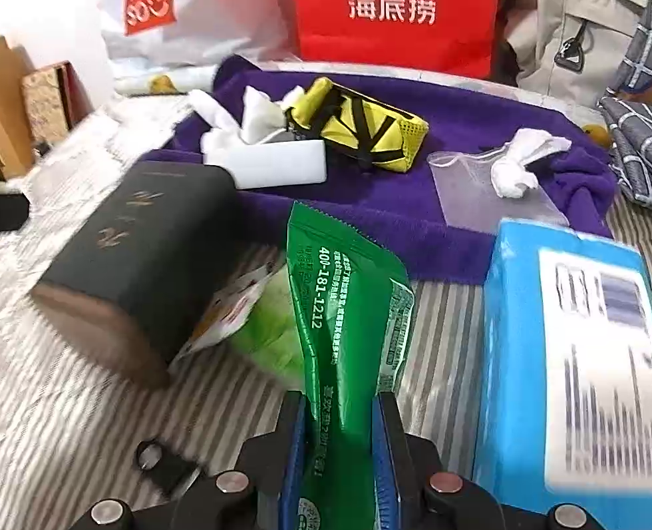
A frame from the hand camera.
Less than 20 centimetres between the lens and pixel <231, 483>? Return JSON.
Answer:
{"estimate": true}
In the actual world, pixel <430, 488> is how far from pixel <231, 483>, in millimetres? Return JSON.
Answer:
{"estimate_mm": 40}
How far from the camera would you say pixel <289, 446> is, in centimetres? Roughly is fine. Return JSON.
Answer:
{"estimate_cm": 9}
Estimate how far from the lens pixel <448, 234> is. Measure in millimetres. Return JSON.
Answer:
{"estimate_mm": 222}
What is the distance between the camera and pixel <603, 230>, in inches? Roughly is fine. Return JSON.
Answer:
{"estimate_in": 9}
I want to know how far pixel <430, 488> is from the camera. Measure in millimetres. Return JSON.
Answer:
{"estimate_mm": 71}
